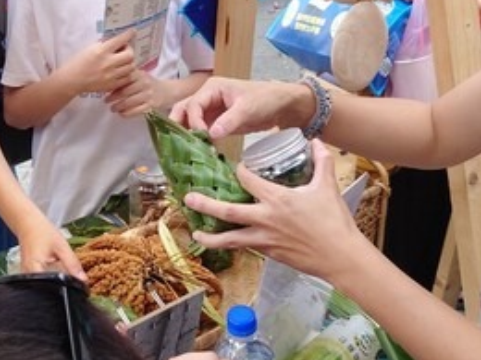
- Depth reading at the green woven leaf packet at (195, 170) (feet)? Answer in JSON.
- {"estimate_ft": 4.2}
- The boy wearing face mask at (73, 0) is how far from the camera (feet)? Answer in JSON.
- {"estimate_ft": 6.0}
